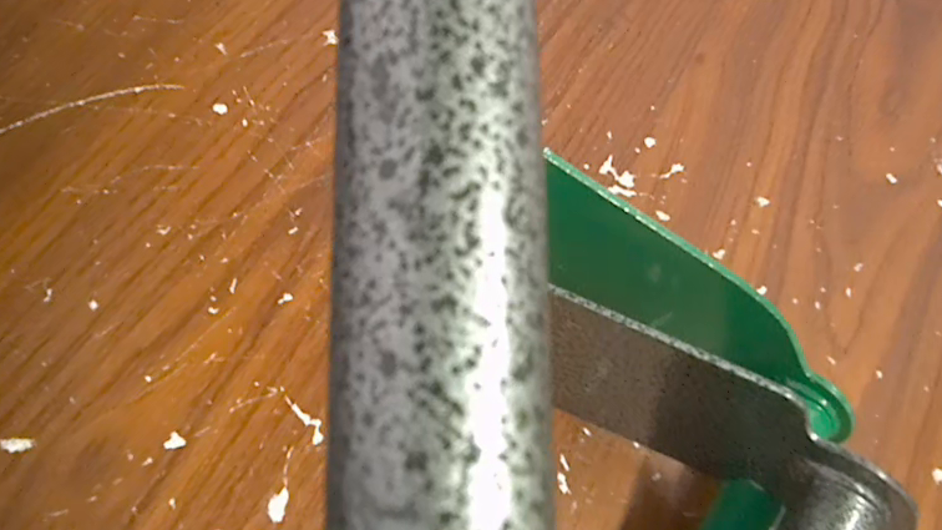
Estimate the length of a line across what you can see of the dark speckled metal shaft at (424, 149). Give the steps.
Physical span ~ 1.9 cm
Endpoints: (337, 148), (538, 151)
Span in pixels = sqrt((538 - 337)**2 + (151 - 148)**2) = 201 px
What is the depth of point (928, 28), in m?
0.427
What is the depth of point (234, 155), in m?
0.304
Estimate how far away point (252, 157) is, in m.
0.305
